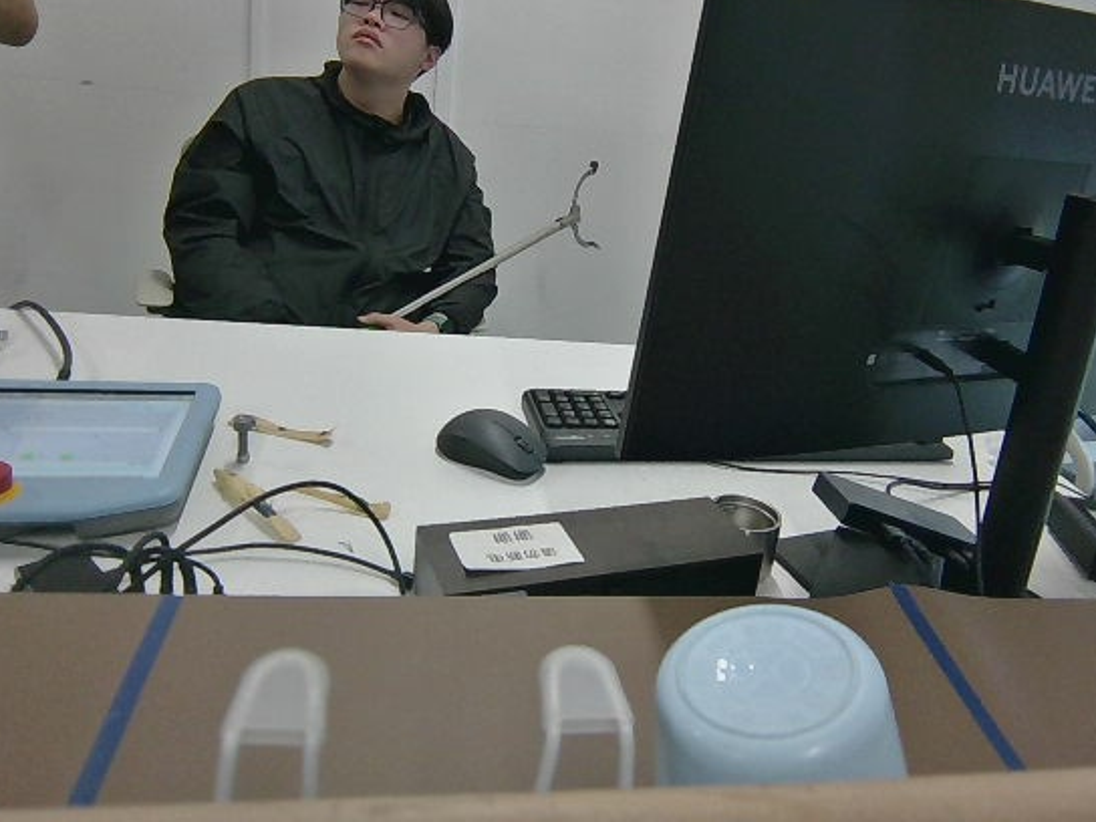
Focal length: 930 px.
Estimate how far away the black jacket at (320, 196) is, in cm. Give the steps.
True size ≈ 53.4 cm
Opposite edges: (166, 212), (474, 181)
Size in the image = √((474 − 166)² + (212 − 181)²) = 310 px
Depth = focal length × true size / size in the image = 930 × 53.4 / 310 = 160.2 cm
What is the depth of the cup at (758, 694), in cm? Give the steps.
True size ≈ 5.5 cm
Opposite edges: (657, 697), (887, 691)
Size in the image = √((887 − 657)² + (697 − 691)²) = 230 px
Depth = focal length × true size / size in the image = 930 × 5.5 / 230 = 22.2 cm
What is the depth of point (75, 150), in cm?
215.3
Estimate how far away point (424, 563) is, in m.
0.601
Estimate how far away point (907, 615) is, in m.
0.527
